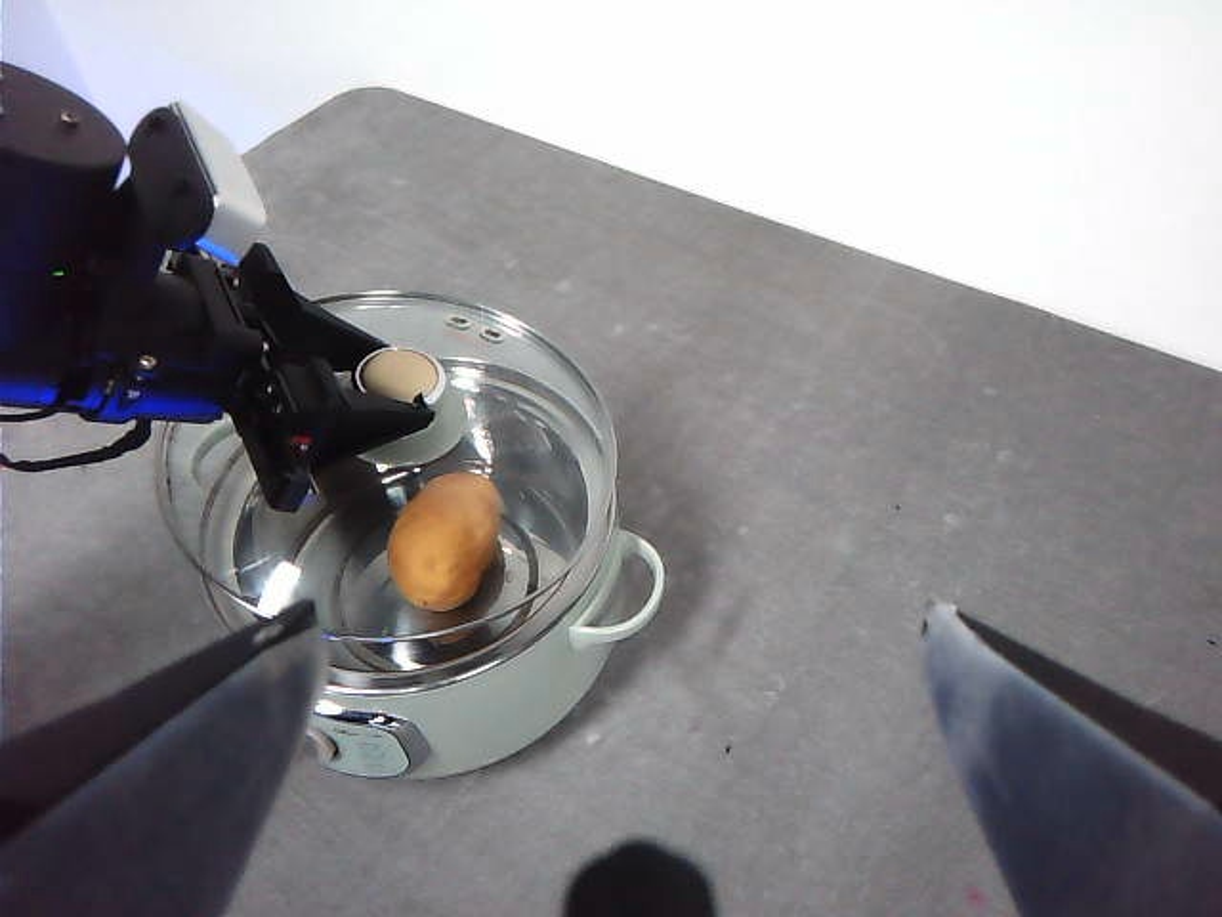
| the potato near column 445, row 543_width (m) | 0.067 |
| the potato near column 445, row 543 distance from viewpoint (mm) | 523 |
